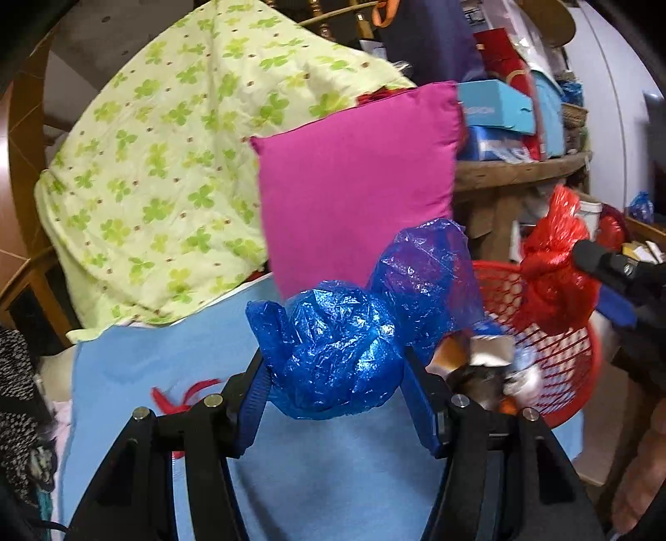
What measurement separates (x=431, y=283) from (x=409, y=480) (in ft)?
0.794

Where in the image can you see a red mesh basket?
(554, 375)

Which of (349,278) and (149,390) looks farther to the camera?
(149,390)

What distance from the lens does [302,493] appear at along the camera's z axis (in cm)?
22.1

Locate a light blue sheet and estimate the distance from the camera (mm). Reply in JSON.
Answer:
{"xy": [333, 479], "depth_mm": 234}

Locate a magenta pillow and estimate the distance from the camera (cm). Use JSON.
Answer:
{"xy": [358, 183], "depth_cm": 31.8}

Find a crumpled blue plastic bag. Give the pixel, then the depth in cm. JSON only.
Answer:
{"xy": [346, 350], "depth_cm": 9.7}

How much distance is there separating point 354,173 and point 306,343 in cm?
28.2

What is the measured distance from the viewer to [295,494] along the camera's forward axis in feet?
0.727

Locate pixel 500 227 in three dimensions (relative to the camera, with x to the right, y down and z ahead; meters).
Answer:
(0.383, -0.132, 0.480)

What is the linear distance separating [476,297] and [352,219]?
0.251m

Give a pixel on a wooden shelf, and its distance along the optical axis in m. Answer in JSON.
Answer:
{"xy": [516, 171], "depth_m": 0.396}

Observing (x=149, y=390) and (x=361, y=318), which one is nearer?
(x=361, y=318)

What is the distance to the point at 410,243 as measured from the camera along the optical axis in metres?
0.108

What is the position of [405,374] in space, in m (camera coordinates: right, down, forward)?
(0.031, 0.037, 0.100)

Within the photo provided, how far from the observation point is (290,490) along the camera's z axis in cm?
22.6

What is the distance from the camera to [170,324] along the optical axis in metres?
0.661

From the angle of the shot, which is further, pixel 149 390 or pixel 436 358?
pixel 149 390

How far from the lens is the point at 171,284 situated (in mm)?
748

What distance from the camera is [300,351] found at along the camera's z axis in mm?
96

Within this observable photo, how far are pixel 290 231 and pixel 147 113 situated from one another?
91.2cm

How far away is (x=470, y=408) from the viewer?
0.068 metres

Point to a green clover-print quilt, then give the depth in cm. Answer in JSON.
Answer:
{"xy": [167, 167], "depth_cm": 74.9}
